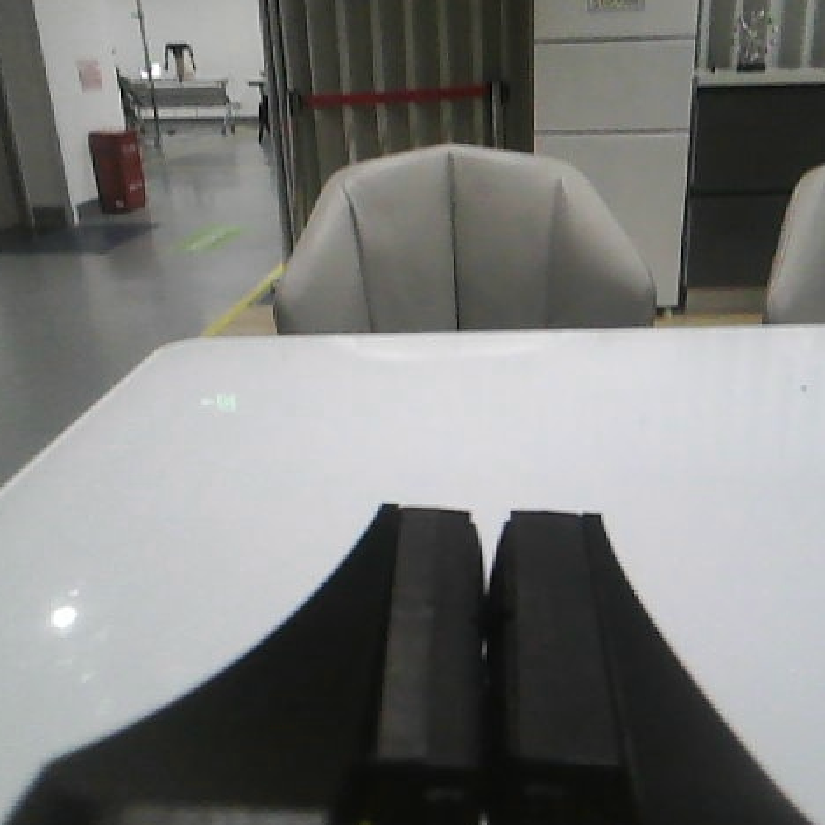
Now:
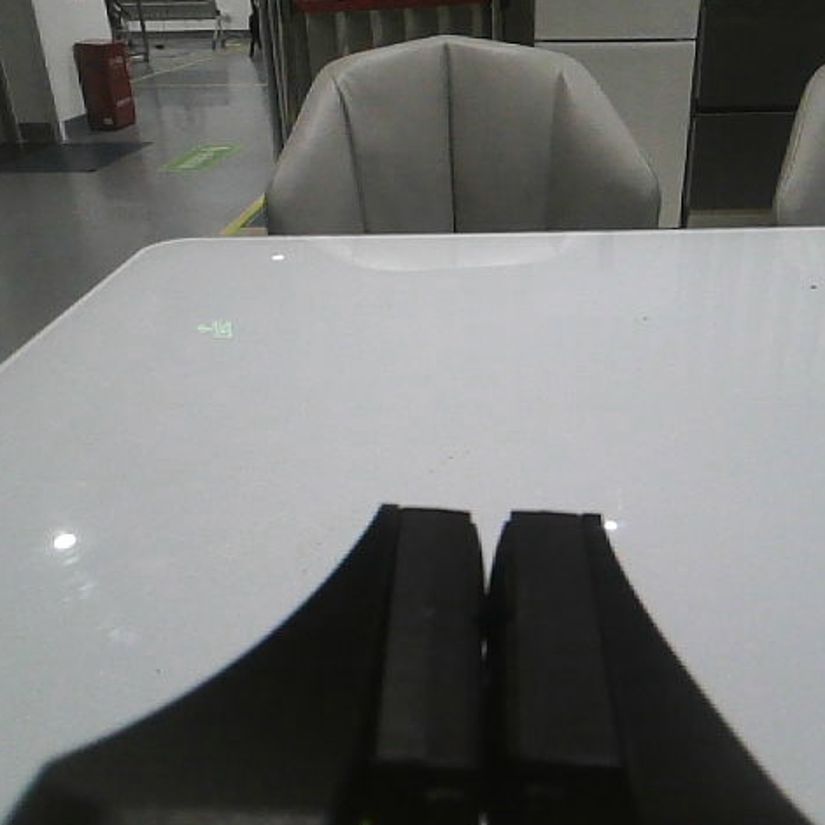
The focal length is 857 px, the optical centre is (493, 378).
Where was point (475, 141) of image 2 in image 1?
[478, 239]
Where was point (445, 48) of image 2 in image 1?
[449, 157]
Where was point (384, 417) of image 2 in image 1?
hidden
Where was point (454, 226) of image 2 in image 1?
[456, 322]
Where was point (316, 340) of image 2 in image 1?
[326, 444]
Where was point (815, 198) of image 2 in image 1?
[805, 295]
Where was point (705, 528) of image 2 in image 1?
[702, 642]
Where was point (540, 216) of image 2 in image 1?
[541, 310]
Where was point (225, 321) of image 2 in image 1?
[238, 425]
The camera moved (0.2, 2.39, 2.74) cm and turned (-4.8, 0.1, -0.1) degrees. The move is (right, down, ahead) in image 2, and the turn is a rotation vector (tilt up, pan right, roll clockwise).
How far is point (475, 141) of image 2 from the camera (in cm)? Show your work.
In image 1: (478, 239)
Lens distortion: small
Corrected for the turn = (478, 239) rotated by (4.8, -0.1, 0.1) degrees = (477, 164)
Parallax in y = 164 - 141 = 23 px
Pixels from centre = 164 - 378 = -214 px
Depth = (focal length · move down - pixels from centre · move ahead) / parallax = (857 · 2.39 - (-214) · 2.74) / 23 = (2048.23 - (-586.36)) / 23 = 2634.59 / 23 = 114.5 cm
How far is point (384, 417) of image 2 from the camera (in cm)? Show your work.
In image 1: hidden, so can't triangulate
Depth ≈ 53.8 cm
